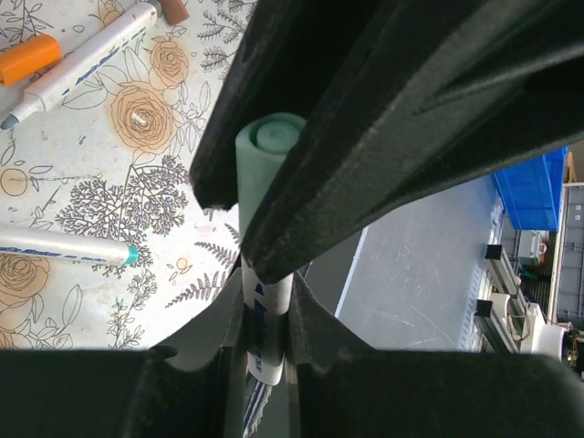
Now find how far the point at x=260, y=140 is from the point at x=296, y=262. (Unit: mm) 21 millimeters.
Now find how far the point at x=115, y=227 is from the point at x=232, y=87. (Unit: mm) 177 millimeters.
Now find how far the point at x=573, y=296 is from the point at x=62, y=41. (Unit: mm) 4197 millimeters.
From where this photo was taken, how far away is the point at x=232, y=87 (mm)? 60 millimeters.
